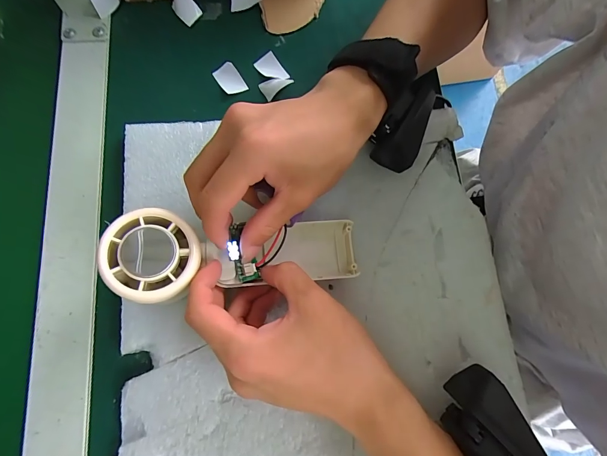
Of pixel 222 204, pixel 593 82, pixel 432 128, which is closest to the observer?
pixel 222 204

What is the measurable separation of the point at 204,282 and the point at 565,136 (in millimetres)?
251

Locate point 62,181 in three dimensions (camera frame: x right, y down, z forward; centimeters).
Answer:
(-19.4, -3.8, 27.3)

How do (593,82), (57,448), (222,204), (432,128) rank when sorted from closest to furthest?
(222,204), (593,82), (57,448), (432,128)

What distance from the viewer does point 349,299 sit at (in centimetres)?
25.7

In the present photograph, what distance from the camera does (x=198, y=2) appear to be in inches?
12.51

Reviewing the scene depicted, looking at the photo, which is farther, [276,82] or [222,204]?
[276,82]

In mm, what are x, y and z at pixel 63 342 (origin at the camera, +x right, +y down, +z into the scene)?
(-172, 82, 244)

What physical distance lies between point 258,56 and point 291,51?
31 mm

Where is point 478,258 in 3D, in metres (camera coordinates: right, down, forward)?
(0.137, 0.024, 0.266)

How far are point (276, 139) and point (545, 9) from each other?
23.2 cm

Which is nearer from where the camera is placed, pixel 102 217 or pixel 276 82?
pixel 102 217

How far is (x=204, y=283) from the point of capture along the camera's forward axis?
0.201m

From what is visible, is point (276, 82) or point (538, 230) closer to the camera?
point (538, 230)

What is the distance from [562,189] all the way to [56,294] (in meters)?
0.368

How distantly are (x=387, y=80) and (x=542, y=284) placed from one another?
7.28 inches

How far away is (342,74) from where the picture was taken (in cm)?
22.8

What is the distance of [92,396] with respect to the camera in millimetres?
237

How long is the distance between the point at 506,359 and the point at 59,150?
390 mm

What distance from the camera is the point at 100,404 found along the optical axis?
0.236 meters

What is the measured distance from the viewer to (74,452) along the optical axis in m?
0.229

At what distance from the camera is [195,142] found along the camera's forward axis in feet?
0.902

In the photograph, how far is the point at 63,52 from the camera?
303mm
